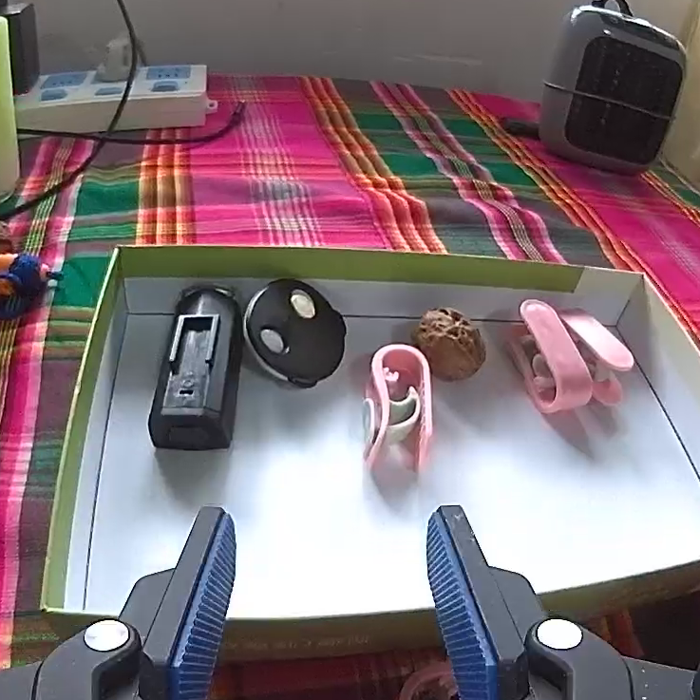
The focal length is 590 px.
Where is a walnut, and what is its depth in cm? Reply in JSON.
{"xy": [448, 339], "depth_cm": 21.6}
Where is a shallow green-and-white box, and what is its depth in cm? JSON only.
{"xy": [595, 501], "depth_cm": 19.9}
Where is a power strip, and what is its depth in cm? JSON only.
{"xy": [168, 94], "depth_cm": 36.2}
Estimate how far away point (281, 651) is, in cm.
14.2
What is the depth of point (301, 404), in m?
0.214
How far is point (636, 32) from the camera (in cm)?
34.7
